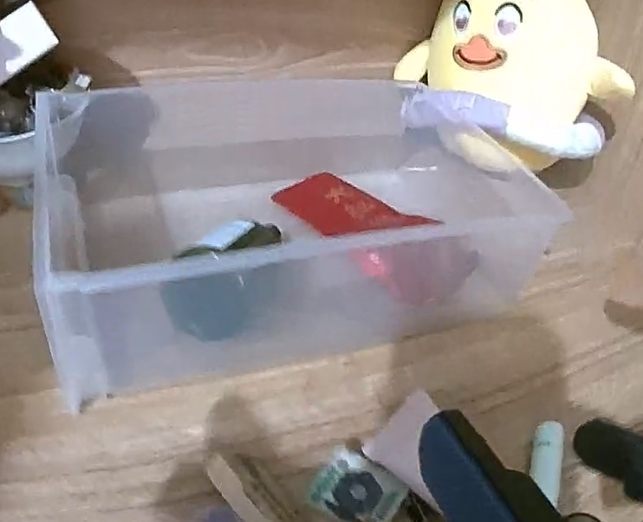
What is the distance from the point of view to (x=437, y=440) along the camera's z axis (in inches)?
4.26

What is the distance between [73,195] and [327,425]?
0.641 ft

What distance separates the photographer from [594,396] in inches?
10.62

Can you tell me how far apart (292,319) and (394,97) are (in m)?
0.209

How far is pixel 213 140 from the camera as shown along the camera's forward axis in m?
0.322

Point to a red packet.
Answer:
[342,206]

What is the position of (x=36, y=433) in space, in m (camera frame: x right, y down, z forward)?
(-0.116, 0.074, 0.191)

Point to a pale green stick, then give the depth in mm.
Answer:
(546,461), 216 mm

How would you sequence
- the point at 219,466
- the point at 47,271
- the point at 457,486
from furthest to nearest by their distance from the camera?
the point at 219,466 → the point at 47,271 → the point at 457,486

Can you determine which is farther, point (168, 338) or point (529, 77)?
point (529, 77)

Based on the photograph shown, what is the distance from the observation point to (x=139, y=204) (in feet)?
1.032

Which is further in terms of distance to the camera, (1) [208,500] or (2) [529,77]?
(2) [529,77]

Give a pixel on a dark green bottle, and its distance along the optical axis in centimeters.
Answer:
(229, 235), 24.0 centimeters

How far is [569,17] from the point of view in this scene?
0.346m

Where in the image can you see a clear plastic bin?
[70,193]

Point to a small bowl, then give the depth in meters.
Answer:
(5, 148), 0.266 meters

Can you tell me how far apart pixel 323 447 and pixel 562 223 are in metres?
0.164

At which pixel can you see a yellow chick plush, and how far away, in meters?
[520, 70], 0.357 meters

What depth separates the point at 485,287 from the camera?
27.5cm

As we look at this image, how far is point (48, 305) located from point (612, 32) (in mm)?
470

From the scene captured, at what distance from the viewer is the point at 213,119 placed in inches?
12.34

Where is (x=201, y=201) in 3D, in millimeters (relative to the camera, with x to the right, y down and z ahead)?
(-75, -38, 330)

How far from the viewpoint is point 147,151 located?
305 mm
